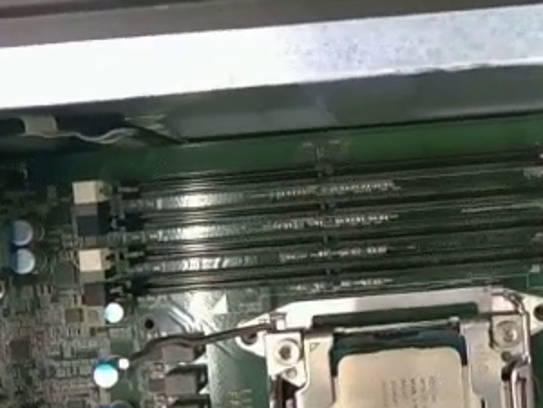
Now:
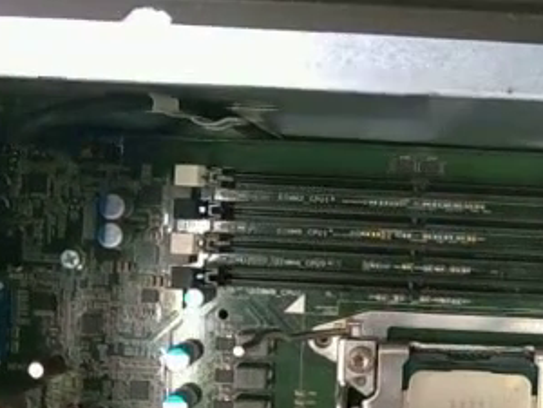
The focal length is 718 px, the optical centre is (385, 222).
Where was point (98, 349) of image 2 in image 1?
[30, 374]
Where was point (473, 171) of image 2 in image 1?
[376, 149]
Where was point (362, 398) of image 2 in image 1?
[295, 389]
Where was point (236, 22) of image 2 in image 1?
out of view
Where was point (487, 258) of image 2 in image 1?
[402, 234]
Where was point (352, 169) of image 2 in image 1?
[255, 163]
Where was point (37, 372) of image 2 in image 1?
out of view
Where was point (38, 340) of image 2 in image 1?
out of view
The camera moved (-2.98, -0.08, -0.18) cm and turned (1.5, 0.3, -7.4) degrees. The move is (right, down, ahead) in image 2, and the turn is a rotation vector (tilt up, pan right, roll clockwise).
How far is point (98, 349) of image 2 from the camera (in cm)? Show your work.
Match in image 1: (30, 374)
Lens distortion: small
Without the rotation = (30, 374) rotated by (-1.5, -0.3, 7.4) degrees = (6, 346)
Shift in x = 6 - 98 = -92 px
Pixels from centre = 6 - 385 = -379 px
Depth = (focal length × move right - pixels from centre × move ahead) / shift = (718 × (-2.98) - (-379) × (-0.18)) / (-92) = (-2139.64 - 68.22) / (-92) = -2207.86 / (-92) = 24.0 cm
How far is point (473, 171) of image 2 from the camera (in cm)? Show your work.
Match in image 1: (376, 149)
Lens distortion: small
Without the rotation = (376, 149) rotated by (-1.5, -0.3, 7.4) degrees = (381, 167)
Shift in x = 381 - 473 = -92 px
Pixels from centre = 381 - 385 = -4 px
Depth = (focal length × move right - pixels from centre × move ahead) / shift = (718 × (-2.98) - (-4) × (-0.18)) / (-92) = (-2139.64 - 0.72) / (-92) = -2140.36 / (-92) = 23.3 cm
